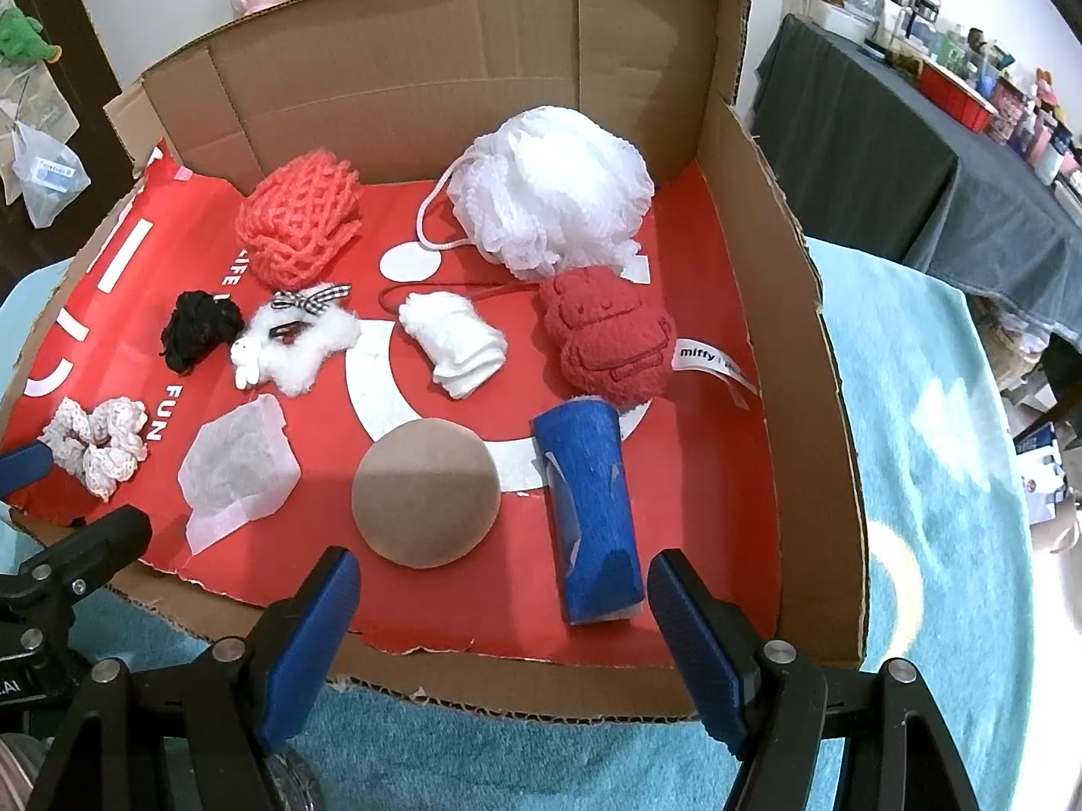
Input: As the image shows it, is the red sponge left or right of the tan dome?
Output: right
Input: Does the white rolled cloth at (x=455, y=344) measure more than 60 millimeters in width?
Output: no
Input: Measured from the red sponge, is the white pouch up or down in the camera frame?
Output: down
Input: Horizontally in the photo, is the path from the blue roll to the white pouch to the right or to the left?
Output: left
Input: Is the white pouch positioned on the right or on the left of the white rolled cloth at (x=455, y=344), as seen in the image?
Output: left
Input: Is the tan dome narrower than a width of 30 millimeters?
Output: no
